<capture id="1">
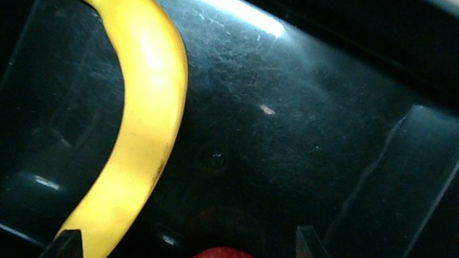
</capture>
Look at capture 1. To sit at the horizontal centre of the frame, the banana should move right.
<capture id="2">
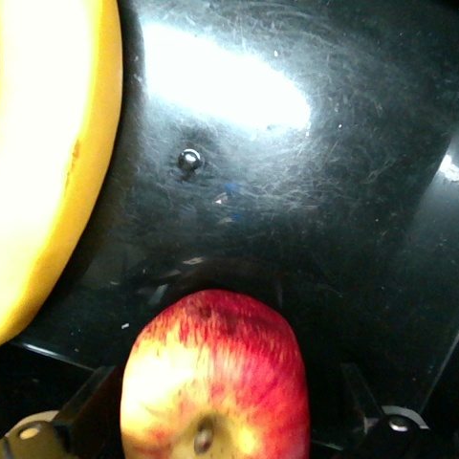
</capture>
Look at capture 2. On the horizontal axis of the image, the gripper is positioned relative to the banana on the right.
